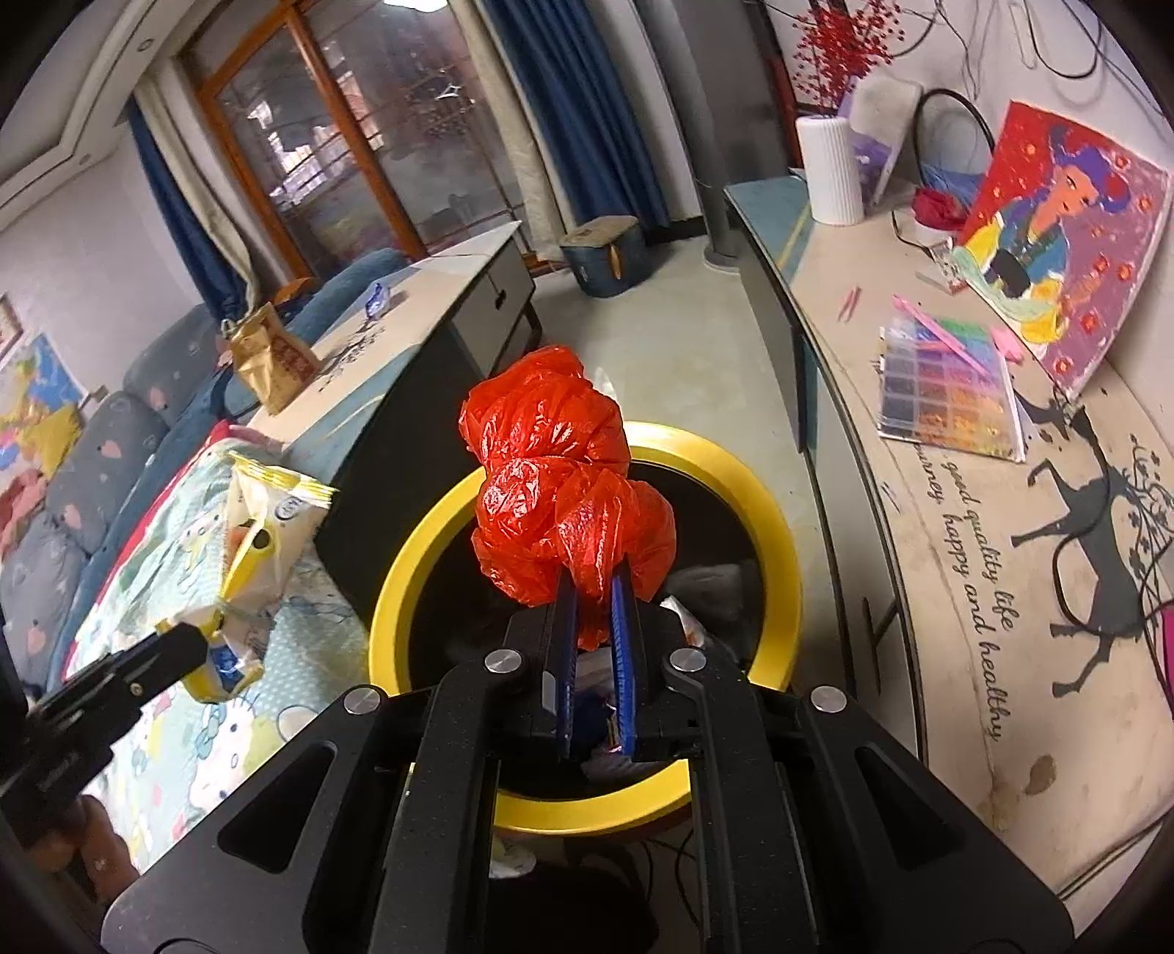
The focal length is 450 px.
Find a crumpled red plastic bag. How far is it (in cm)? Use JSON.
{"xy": [562, 492], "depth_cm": 12.1}
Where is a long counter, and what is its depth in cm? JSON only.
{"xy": [954, 514], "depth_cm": 25.2}
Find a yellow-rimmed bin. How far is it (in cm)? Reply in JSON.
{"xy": [764, 500], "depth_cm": 23.7}
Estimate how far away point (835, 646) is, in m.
0.569
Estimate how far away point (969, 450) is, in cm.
27.1
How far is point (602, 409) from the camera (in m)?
0.145
